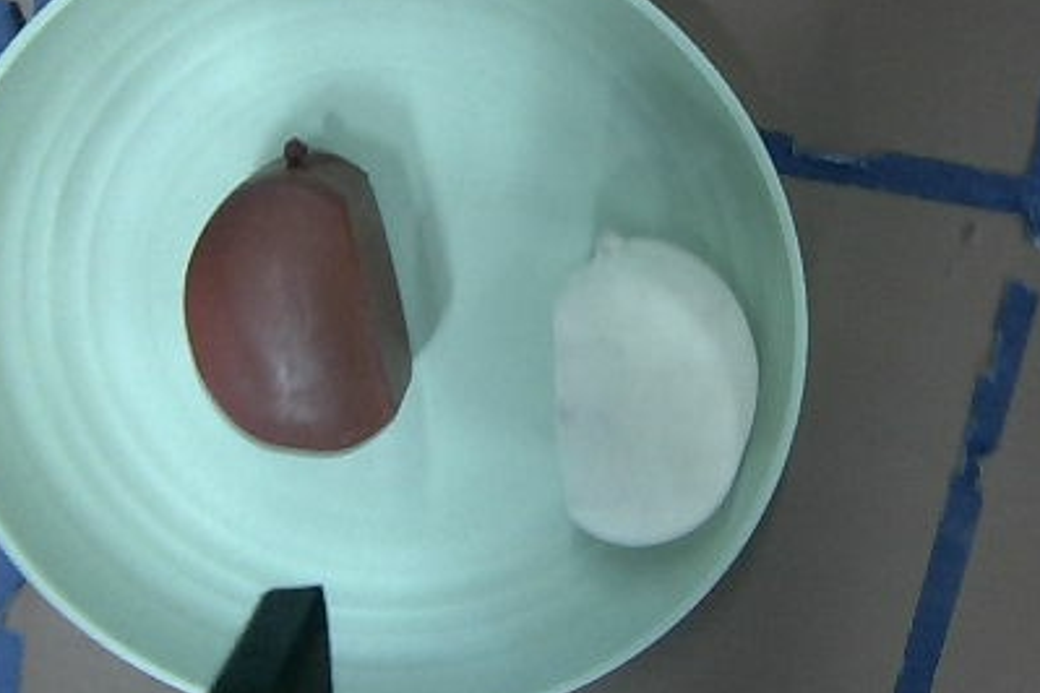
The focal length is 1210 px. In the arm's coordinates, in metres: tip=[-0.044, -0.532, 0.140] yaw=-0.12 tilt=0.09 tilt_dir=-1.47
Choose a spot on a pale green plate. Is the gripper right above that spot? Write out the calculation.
Pale green plate: pixel (522, 108)
Going straight down, the gripper lands at: (647, 355)
Gap right in the picture ≈ -0.026 m
Gap up in the picture ≈ 0.049 m
Picture right, in the arm's axes = (cos(yaw), sin(yaw)) = (cos(-0.12), sin(-0.12)) = (0.993, -0.120)
Picture up, in the arm's axes = (-sin(yaw), cos(yaw)) = (0.120, 0.993)
Move = gap right × picture right + gap up × picture up = -0.026 × (0.993, -0.120) + 0.049 × (0.120, 0.993) = (-0.020, 0.052) m
New position = tip + move = (-0.044, -0.532) + (-0.020, 0.052) = (-0.064, -0.480) m
Distance to move = √((-0.020)² + 0.052²) = 0.056 m
Lined up (within 0.02 m)? 0.056 ≥ 0.02, so no
